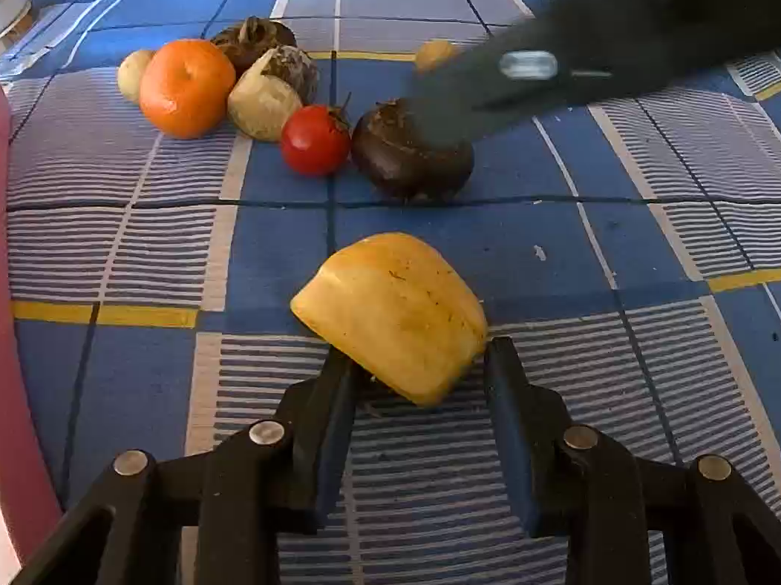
Compared to 4 cm, is the red tomato wider? Write 1 for yes and 0 for no.
0
Compared to 2 cm, is the yellow fruit wedge wider? Write 1 for yes and 0 for no.
1
Range to the red tomato?
Approximately 15.4 cm
At what distance from the camera does the pale cut fruit appear?
Approximately 16.1 cm
